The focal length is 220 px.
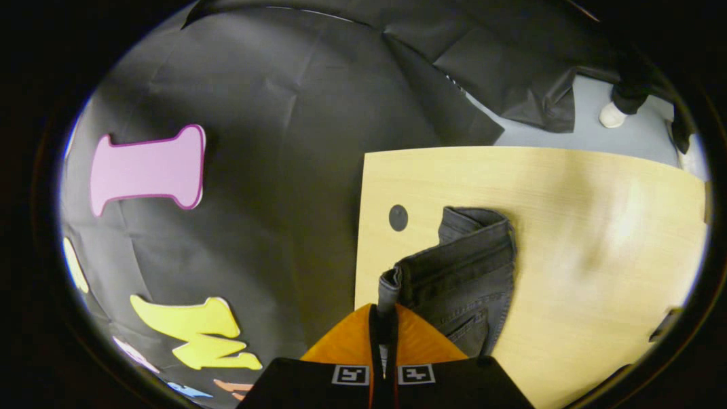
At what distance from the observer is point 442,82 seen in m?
0.614

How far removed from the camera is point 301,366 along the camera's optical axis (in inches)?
2.28

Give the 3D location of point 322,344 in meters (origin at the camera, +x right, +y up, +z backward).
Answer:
(-0.022, -0.076, -0.084)

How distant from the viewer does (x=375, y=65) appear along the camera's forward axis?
43.4 centimetres

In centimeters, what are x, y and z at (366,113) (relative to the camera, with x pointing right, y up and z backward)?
(0.3, 24.6, -47.7)

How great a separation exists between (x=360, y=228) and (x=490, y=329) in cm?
40.0

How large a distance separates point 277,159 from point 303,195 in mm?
103

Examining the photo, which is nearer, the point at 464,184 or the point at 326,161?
the point at 464,184

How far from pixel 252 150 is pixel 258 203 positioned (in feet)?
0.389

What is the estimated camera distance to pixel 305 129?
425mm

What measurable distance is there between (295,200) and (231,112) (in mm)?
253

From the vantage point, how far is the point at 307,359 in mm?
69

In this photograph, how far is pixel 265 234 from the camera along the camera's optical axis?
405mm

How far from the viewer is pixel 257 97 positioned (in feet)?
1.167

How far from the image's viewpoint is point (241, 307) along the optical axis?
1.240 ft

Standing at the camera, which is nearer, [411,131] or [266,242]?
[266,242]

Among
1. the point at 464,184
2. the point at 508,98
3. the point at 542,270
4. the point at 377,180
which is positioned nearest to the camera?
the point at 542,270

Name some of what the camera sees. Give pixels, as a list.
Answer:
- wooden table (590, 249)
- dark jeans (469, 270)
